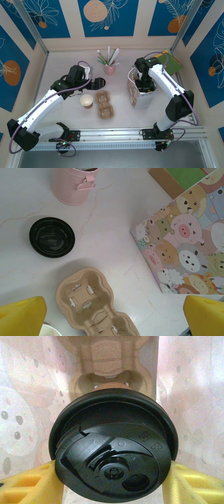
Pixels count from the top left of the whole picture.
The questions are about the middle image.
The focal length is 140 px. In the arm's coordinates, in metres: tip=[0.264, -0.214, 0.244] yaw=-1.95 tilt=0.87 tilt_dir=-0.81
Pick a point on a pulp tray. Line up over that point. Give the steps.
Pulp tray: pixel (94, 304)
Spot straight below the gripper: (68, 299)
Offset right in the picture ≈ 0.056 m
Offset up in the picture ≈ -0.011 m
Picture right, in the arm's axes = (cos(yaw), sin(yaw)) = (cos(-1.95), sin(-1.95)) = (-0.370, -0.929)
Picture up, in the arm's axes = (-sin(yaw), cos(yaw)) = (0.929, -0.370)
Move = offset right × picture right + offset up × picture up = 0.056 × (-0.370, -0.929) + (-0.011) × (0.929, -0.370) = (-0.031, -0.048) m
Target = tip + move = (0.264, -0.214) + (-0.031, -0.048) = (0.233, -0.262) m
Length of the move = √((-0.031)² + (-0.048)²) = 0.057 m
Already lined up (within 0.02 m)? 0.057 ≥ 0.02, so no
